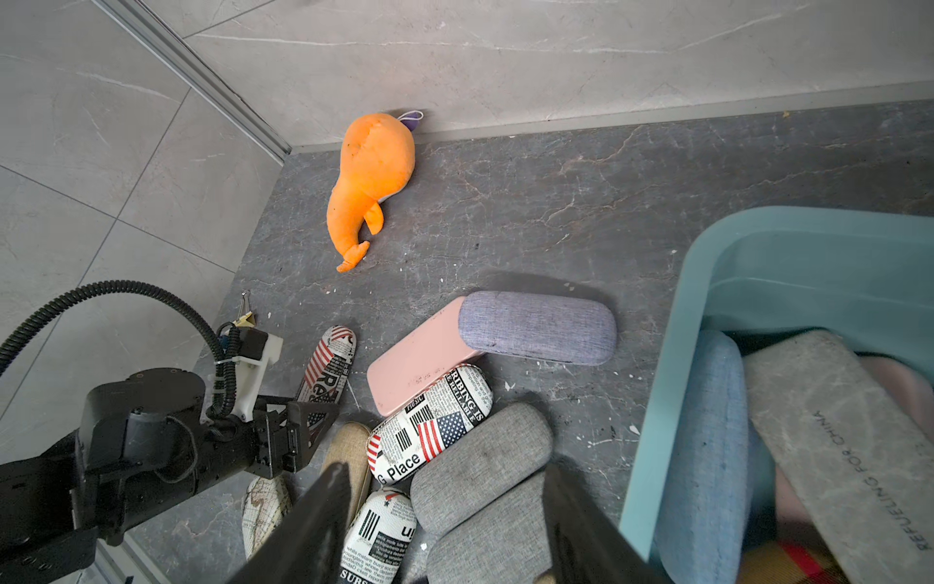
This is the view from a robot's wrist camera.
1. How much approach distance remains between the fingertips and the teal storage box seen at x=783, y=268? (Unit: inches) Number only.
4.4
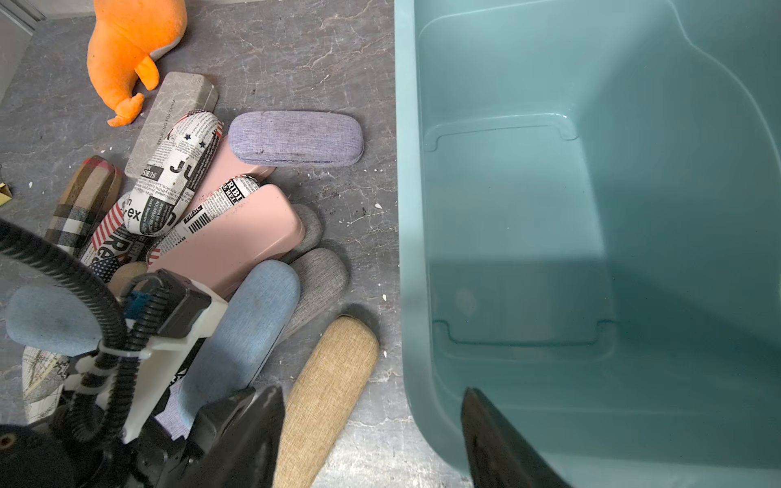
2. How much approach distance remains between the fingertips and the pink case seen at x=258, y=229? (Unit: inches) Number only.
7.8
